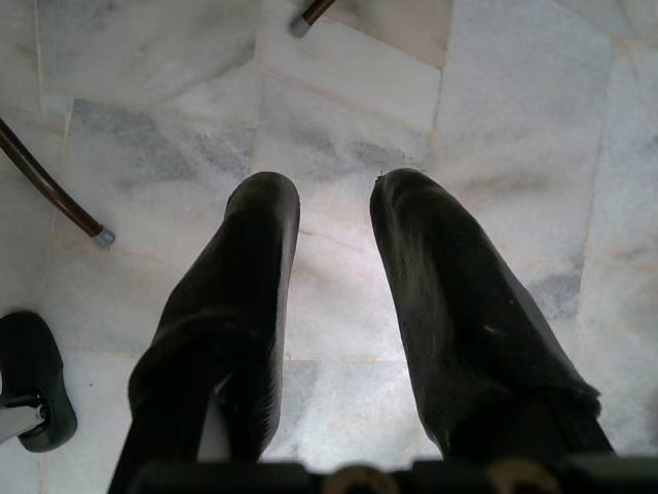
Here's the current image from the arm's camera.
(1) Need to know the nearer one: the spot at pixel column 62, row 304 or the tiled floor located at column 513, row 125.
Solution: spot at pixel column 62, row 304
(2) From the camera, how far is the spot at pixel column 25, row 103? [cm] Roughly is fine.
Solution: 61
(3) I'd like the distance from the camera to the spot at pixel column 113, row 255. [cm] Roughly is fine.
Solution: 62
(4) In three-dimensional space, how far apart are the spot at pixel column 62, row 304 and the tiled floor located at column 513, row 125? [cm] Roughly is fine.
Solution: 78
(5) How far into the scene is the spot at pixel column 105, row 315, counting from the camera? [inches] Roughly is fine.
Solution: 24
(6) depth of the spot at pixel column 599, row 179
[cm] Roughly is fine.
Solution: 78
